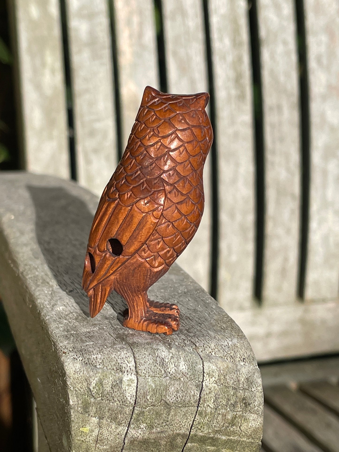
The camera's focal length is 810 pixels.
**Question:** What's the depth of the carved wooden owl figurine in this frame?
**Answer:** 0.259 m.

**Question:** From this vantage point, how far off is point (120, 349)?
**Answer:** 0.256 m.

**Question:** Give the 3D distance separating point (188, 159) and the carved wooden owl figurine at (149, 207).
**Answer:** 0.020 m.

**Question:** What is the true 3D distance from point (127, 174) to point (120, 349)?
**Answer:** 0.057 m.

